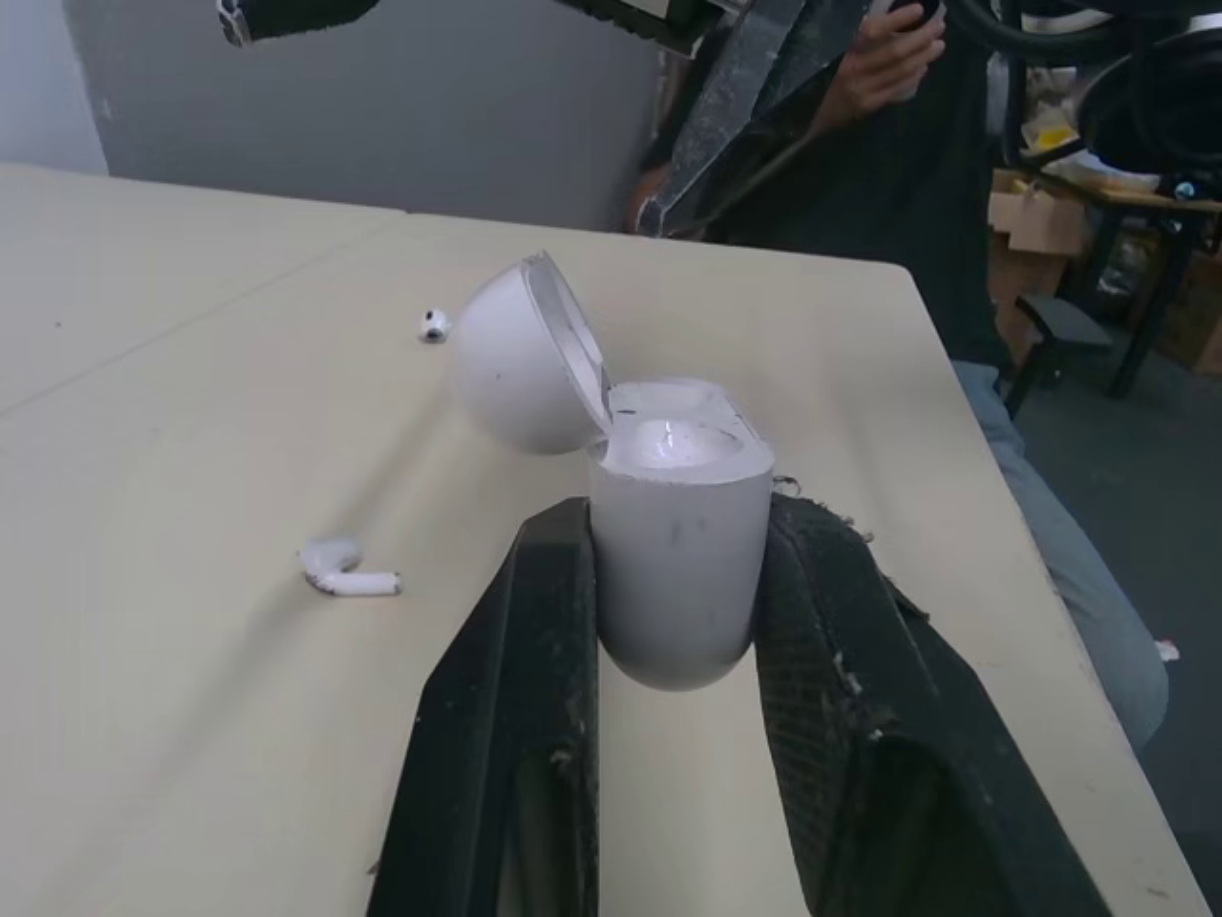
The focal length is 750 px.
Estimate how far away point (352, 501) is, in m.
0.253
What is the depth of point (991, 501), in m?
0.284
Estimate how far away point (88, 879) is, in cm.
14.0
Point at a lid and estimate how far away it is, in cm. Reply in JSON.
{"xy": [531, 386], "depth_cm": 8.1}
